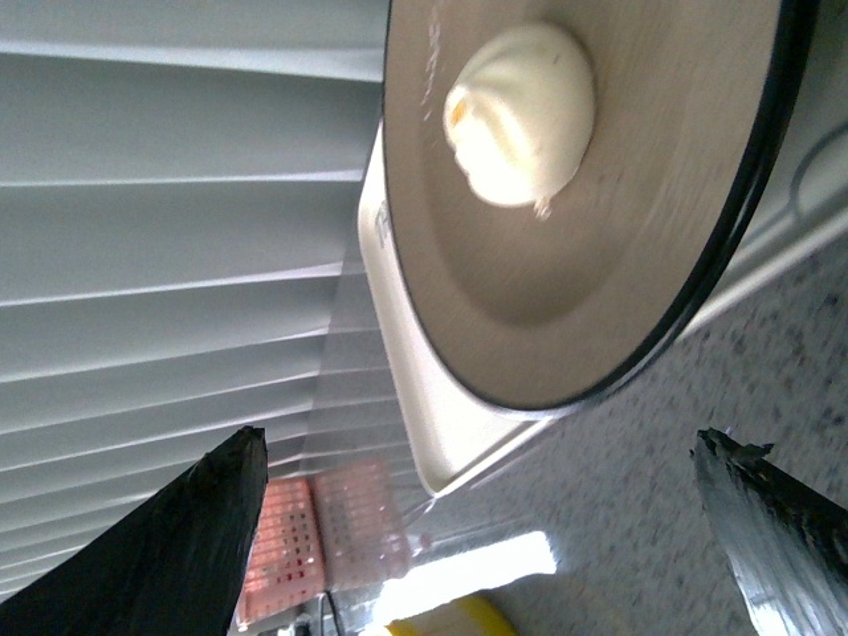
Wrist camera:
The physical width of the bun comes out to 1.8 inches.
